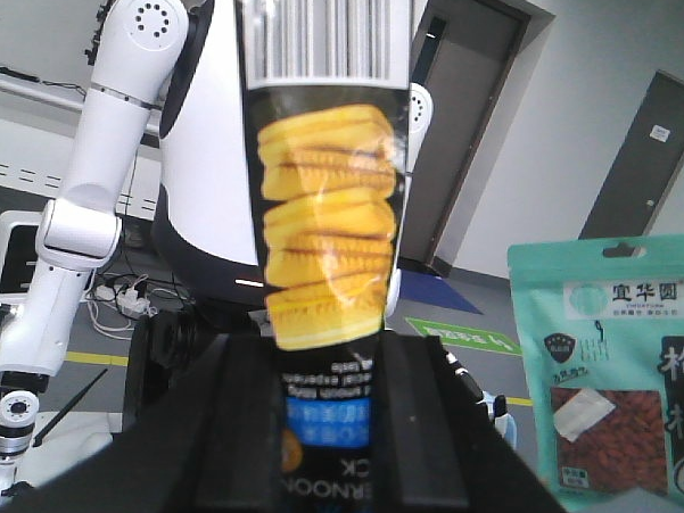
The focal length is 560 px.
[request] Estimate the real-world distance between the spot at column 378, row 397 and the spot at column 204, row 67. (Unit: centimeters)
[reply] approx. 70.0 centimeters
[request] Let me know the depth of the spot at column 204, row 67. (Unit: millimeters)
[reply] approx. 713 millimeters
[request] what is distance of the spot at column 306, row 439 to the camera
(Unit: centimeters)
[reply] approx. 9.5 centimeters
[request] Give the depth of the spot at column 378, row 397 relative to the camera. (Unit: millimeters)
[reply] approx. 91 millimeters
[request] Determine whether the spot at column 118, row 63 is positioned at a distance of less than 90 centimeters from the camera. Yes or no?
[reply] yes
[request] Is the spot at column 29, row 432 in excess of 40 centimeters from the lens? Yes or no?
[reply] yes
